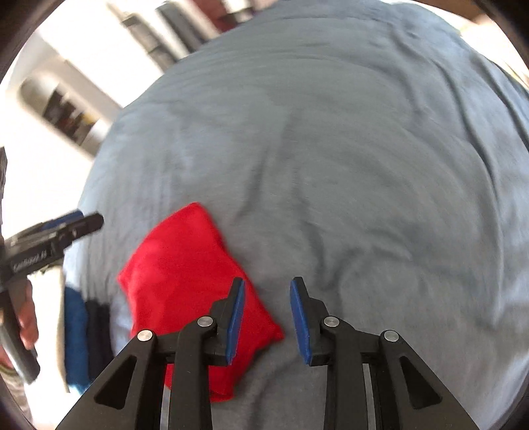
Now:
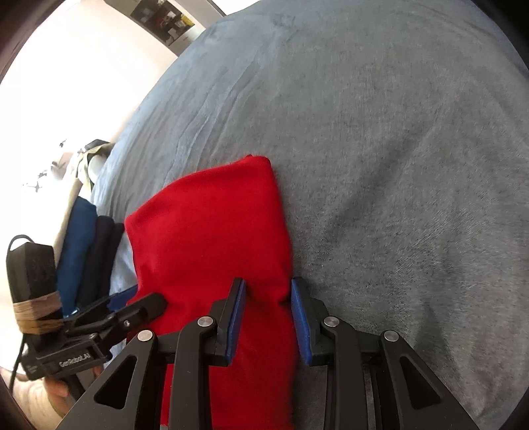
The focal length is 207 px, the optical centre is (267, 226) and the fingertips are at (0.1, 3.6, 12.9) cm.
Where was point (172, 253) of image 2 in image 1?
[158, 283]
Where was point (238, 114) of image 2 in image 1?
[172, 187]
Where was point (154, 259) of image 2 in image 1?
[144, 292]
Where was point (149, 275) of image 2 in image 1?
[141, 306]
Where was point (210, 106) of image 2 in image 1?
[150, 189]
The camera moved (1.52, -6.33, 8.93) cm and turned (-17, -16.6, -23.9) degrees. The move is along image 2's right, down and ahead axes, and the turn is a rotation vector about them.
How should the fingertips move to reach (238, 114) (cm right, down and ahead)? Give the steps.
Same point in image 1: (172, 187)
Lens distortion: too large to triangulate
Estimated depth: about 15.4 cm
Right of the camera: about -2.4 cm
Down from the camera: about -9.5 cm
Offset = (right, down, depth) - fingertips = (-2.4, -9.5, 15.4) - (0.1, 3.6, 12.9) = (-2.5, -13.1, 2.5) cm
Would the fingertips close on that exact spot? no
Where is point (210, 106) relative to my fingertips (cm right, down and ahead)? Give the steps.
Same point in image 1: (150, 189)
Lens distortion: too large to triangulate
Estimated depth: about 18.9 cm
Right of the camera: about -6.1 cm
Down from the camera: about -12.9 cm
Offset = (right, down, depth) - fingertips = (-6.1, -12.9, 18.9) - (0.1, 3.6, 12.9) = (-6.2, -16.5, 6.0) cm
Would the fingertips close on that exact spot? no
